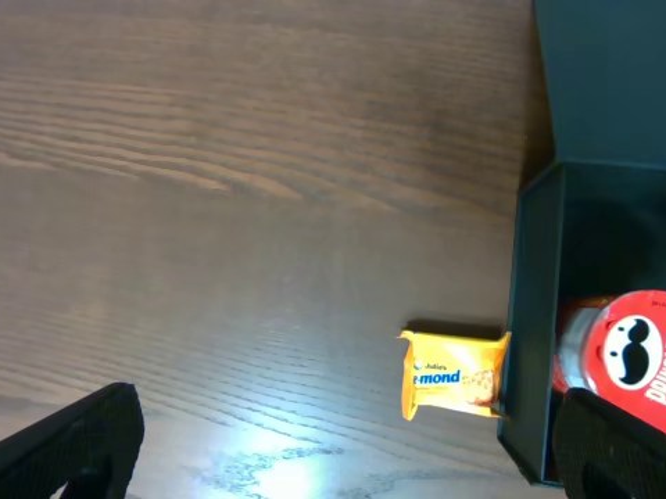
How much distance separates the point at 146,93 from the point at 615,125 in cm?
35.3

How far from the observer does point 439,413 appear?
0.324 metres

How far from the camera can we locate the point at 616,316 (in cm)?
22.1

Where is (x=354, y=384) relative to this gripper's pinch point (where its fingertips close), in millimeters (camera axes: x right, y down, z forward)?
(15, 66, 239)

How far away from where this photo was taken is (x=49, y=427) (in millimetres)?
72

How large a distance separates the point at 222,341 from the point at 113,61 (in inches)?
10.22

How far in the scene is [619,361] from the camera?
0.722 ft

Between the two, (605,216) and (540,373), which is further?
(605,216)

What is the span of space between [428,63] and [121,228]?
28.1 cm

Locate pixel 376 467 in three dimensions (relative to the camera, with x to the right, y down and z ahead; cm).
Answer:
(3.2, 15.9, 32.5)

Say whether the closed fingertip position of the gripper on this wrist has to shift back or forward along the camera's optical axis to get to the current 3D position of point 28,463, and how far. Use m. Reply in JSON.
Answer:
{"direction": "back", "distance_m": 0.030}

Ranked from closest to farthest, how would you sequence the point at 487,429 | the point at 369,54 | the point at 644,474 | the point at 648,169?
the point at 644,474 → the point at 648,169 → the point at 487,429 → the point at 369,54

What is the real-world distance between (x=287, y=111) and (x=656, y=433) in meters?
0.339

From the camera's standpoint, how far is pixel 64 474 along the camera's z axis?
0.073 m

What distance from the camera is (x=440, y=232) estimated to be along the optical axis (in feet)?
1.111

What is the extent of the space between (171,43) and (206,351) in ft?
0.854

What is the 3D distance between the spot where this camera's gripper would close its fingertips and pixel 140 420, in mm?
44

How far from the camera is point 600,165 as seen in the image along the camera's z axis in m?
0.254

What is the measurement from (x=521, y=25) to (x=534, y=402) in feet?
0.927

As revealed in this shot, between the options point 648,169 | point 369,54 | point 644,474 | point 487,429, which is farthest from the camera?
point 369,54

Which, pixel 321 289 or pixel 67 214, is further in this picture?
pixel 67 214

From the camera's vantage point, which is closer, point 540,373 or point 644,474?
point 644,474

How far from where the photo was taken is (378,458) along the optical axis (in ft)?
1.070

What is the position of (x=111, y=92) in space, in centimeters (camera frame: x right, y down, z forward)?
(-18.9, -13.5, 38.8)

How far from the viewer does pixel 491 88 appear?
346 mm

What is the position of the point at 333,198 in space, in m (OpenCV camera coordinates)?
(0.001, -0.039, 0.352)

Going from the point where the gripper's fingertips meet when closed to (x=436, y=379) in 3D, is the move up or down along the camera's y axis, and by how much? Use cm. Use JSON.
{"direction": "down", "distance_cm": 5.3}
